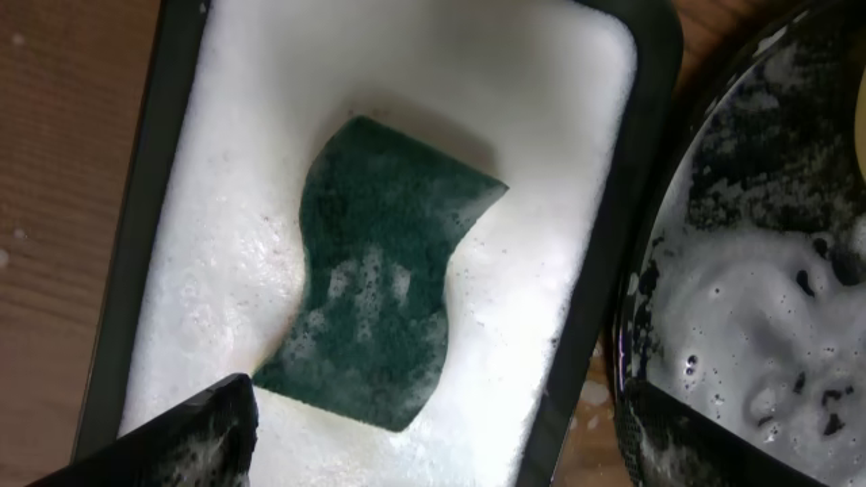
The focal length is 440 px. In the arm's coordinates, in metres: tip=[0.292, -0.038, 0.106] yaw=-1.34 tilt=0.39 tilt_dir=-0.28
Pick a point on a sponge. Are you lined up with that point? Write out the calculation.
Sponge: at (386, 272)
Spot straight below the gripper: (393, 305)
Offset right in the picture ≈ -0.003 m
Offset up in the picture ≈ 0.013 m
Picture right, in the arm's axes = (cos(yaw), sin(yaw)) = (cos(-1.34), sin(-1.34)) = (0.229, -0.973)
Picture up, in the arm's axes = (-sin(yaw), cos(yaw)) = (0.973, 0.229)
Move = offset right × picture right + offset up × picture up = -0.003 × (0.229, -0.973) + 0.013 × (0.973, 0.229) = (0.012, 0.006) m
Target = tip + move = (0.292, -0.038) + (0.012, 0.006) = (0.304, -0.032) m
Distance to move = √(0.012² + 0.006²) = 0.013 m
Lined up (within 0.02 m)? 0.013 < 0.02, so yes
